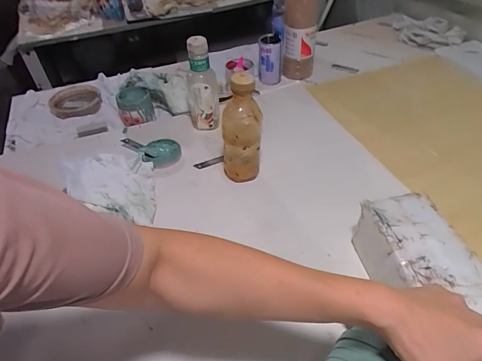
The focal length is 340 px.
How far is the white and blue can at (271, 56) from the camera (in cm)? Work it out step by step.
Endpoints: (269, 33), (269, 85)
Real size: about 14.6 cm
Size in pixels = 85 - 33 = 52 px
Distance = focal length * real size / size in pixels = 340 * 14.6 / 52 = 95.5 cm
